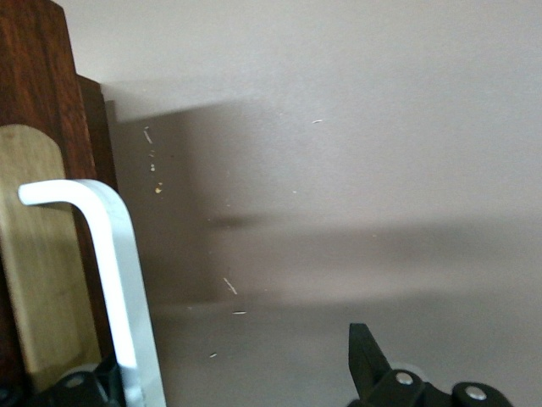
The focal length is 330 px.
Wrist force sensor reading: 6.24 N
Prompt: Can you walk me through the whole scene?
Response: A plain greyish surface fills most of the view, crossed by soft shadows and dotted with tiny bits of debris. On the left are dark brown wood, a lighter wooden piece with a rounded end, and a bent white or silvery bar. Black parts with metal screws or bolts poke in along the bottom edge.

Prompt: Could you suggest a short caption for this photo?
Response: A pale bent bar beside dark and light wood, against a shadowed grey surface.

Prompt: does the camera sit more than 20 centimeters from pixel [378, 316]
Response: yes

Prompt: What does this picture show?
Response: It shows a close view of a pale bent bar and pieces of dark and light wood next to a mostly bare grey surface with small specks on it, with black gripper parts at the bottom.

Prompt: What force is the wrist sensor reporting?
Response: The wrist sensor reports 6.24 N.

